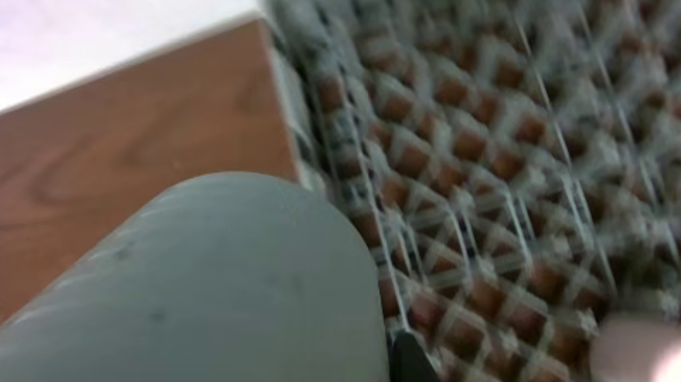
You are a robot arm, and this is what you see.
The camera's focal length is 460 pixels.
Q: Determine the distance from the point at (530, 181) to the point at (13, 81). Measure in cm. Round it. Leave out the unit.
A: 52
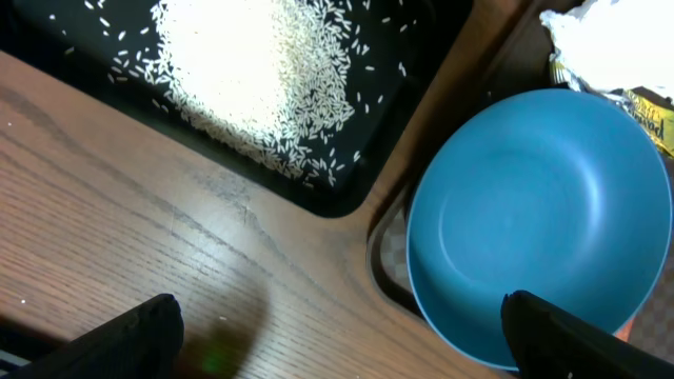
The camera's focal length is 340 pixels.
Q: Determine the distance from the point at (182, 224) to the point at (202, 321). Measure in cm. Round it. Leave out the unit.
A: 8
